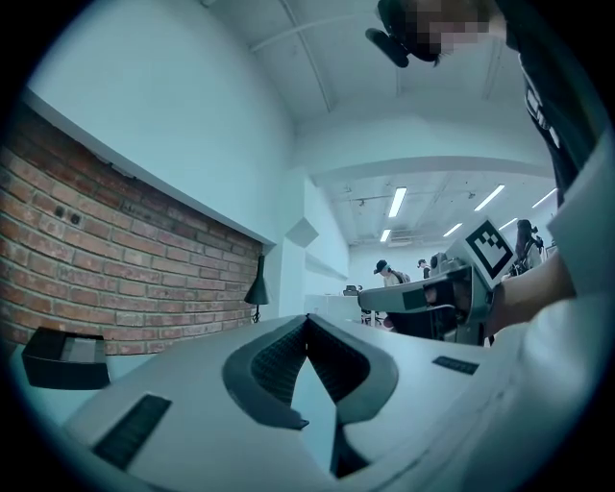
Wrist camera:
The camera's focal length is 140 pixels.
Tell me the distance from the viewpoint to pixel x=439, y=232. I need it in cm.
446.4 cm from the camera.
What is the depth value of pixel x=241, y=228 in cm?
77.5 cm or so.
Does the camera see pixel x=363, y=131 from a shorter distance than pixel x=269, y=166? (yes/no)
No.
Can you see whether pixel x=268, y=144 or pixel x=300, y=123 is farther from the camera?
pixel x=300, y=123
What is the true 3D distance from pixel x=268, y=144 to pixel x=307, y=263 in cm?
About 152.7 cm apart.
Please tell me the depth of pixel x=307, y=263 as seen from the camera. I need it in cm.
Its depth is about 203.8 cm.
